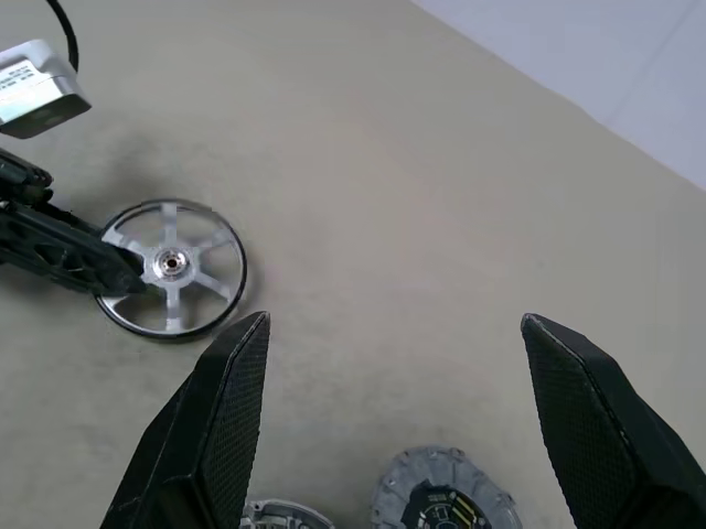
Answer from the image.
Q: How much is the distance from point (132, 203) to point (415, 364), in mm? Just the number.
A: 200
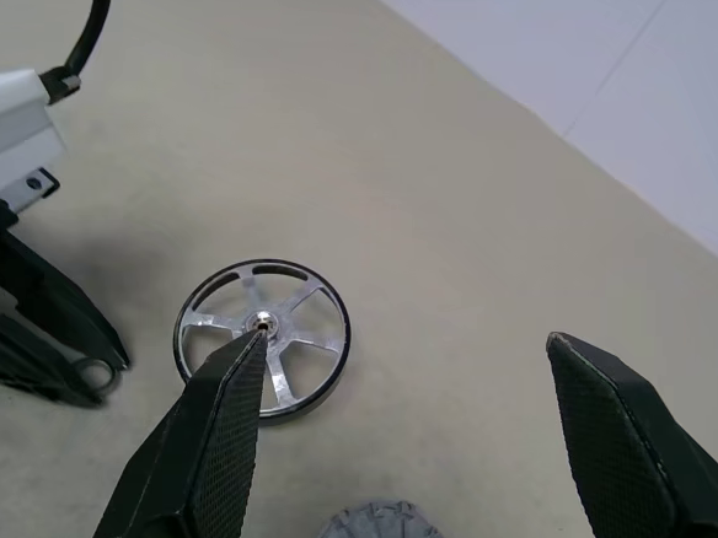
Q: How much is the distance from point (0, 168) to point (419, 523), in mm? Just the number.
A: 198
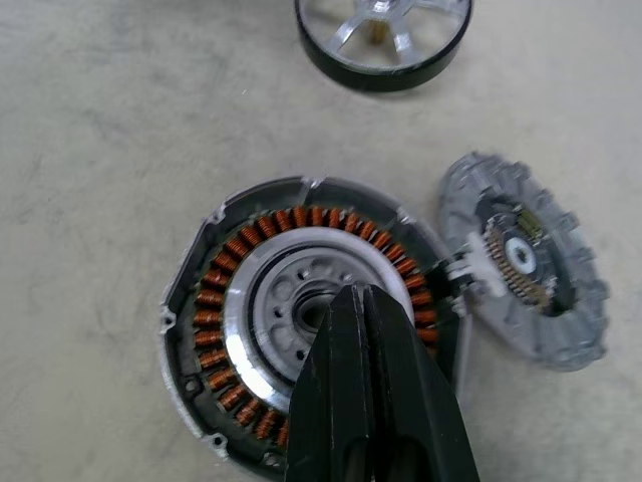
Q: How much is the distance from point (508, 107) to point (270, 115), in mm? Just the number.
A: 122
